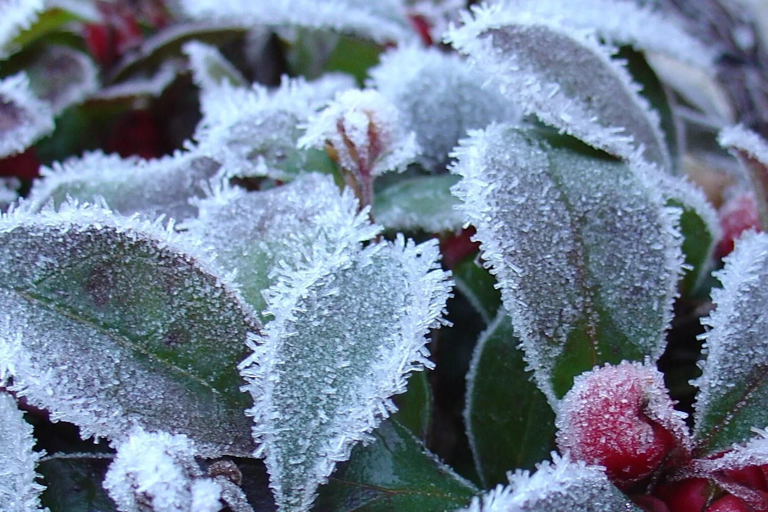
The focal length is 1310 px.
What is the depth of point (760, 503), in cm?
11.0
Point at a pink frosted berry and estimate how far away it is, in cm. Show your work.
Location: (620, 421)
Edges: (562, 404), (683, 440)
Span in the image = √((683 − 562)² + (440 − 404)²) = 126 px
Physical span ≈ 1.1 cm
Distance = focal length × physical span ÷ span in the image = 1310 × 1.1 ÷ 126 = 11.4 cm
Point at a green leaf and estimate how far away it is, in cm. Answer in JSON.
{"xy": [102, 325], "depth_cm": 11.1}
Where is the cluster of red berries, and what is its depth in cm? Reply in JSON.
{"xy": [745, 488], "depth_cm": 11.1}
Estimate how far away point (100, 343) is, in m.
0.110
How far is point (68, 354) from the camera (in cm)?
10.9
